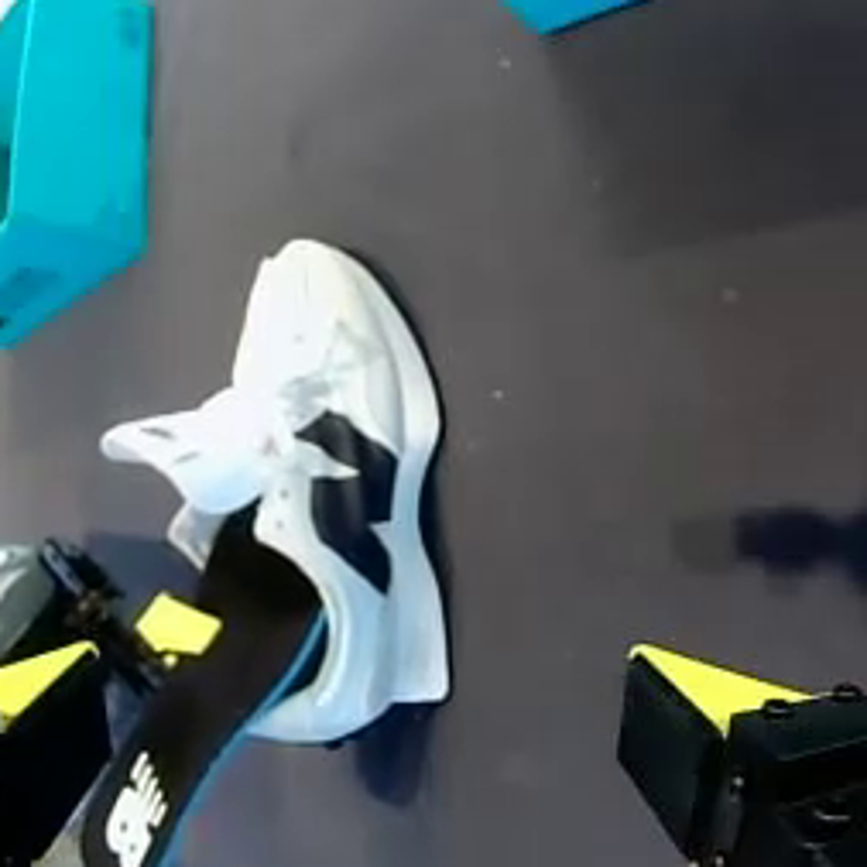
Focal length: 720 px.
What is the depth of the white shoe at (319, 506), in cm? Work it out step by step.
Actual span ≈ 22.8 cm
Edge pixels: (236, 350), (423, 701)
Span in the image = sqrt((423 - 236)^2 + (701 - 350)^2) = 398 px
Depth = focal length * actual span / span in the image = 720 * 22.8 / 398 = 41.2 cm
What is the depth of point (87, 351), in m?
0.70
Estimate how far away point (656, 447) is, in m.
0.32
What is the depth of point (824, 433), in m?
0.27
